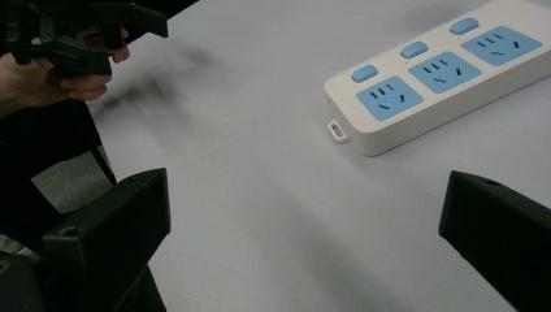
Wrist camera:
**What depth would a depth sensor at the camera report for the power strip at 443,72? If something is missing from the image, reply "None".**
19.3 cm.

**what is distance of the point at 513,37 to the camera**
19.1 cm.

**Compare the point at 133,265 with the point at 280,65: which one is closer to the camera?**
The point at 133,265.

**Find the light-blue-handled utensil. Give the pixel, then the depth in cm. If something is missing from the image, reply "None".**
None

